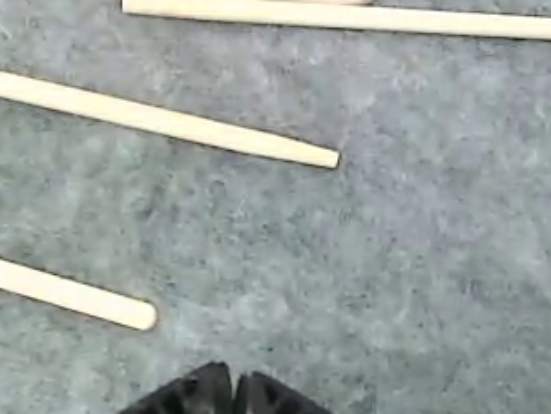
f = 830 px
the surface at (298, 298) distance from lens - 173 mm
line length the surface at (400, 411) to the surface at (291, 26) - 94 mm
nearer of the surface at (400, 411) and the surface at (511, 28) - The surface at (400, 411)
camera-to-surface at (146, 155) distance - 184 mm
